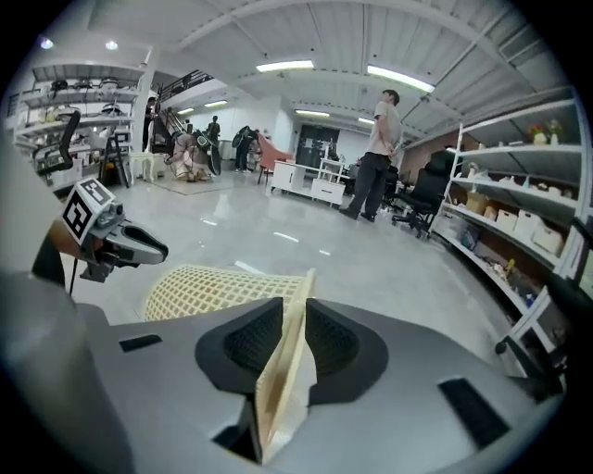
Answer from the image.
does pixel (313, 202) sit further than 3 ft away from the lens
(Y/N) Y
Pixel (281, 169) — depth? 5.9 ft
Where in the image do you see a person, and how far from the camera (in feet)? (376, 158), 4.0 ft
